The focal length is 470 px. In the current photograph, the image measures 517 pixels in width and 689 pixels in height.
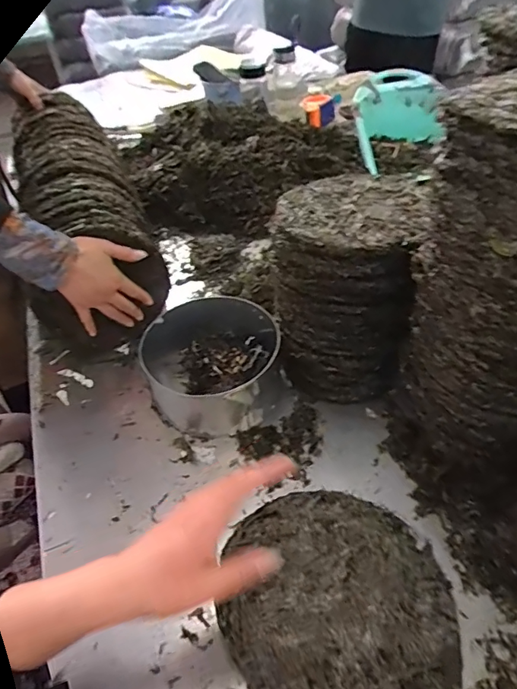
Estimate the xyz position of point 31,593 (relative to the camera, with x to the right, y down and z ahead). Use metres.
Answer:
(-0.171, 0.188, 0.357)

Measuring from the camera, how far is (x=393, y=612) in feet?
1.39

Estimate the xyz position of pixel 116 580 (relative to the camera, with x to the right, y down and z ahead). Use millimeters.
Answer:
(-101, 167, 336)

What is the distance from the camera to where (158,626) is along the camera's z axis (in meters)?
0.48

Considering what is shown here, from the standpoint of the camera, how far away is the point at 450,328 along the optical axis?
0.45 metres

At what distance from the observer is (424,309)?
1.582 ft

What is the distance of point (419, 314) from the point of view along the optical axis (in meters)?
0.51

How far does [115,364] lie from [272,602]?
452 mm

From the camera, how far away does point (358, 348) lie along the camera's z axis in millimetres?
588

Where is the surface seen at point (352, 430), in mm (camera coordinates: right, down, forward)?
(125, 115, 628)

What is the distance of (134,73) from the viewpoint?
6.577 feet

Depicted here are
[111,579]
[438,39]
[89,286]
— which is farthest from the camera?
[438,39]

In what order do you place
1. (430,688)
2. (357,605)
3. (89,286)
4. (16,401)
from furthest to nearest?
(16,401) > (89,286) > (357,605) > (430,688)

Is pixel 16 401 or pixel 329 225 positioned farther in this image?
pixel 16 401

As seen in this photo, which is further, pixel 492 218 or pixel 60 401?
pixel 60 401

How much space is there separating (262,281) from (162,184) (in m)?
0.43

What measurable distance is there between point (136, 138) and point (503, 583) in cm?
140.1

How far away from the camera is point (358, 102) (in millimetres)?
1169

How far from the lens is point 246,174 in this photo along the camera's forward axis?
101.9cm

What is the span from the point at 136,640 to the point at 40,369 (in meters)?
0.47

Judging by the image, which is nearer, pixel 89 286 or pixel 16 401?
pixel 89 286

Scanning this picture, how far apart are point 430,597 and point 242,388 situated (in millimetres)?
293

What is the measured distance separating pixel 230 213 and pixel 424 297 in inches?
25.10
